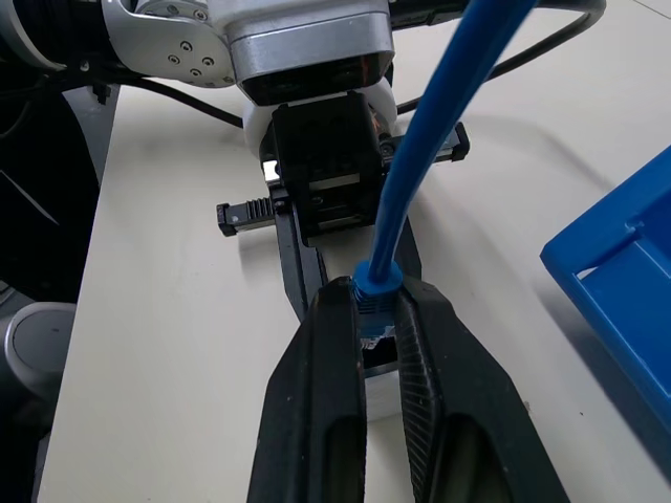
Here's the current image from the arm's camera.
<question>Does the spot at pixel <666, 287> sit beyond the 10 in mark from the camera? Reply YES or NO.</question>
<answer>NO</answer>
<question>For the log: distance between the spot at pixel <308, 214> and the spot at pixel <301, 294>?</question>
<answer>33 mm</answer>
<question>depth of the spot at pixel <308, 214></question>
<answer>155 mm</answer>
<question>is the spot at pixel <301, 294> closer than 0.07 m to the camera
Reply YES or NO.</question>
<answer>NO</answer>
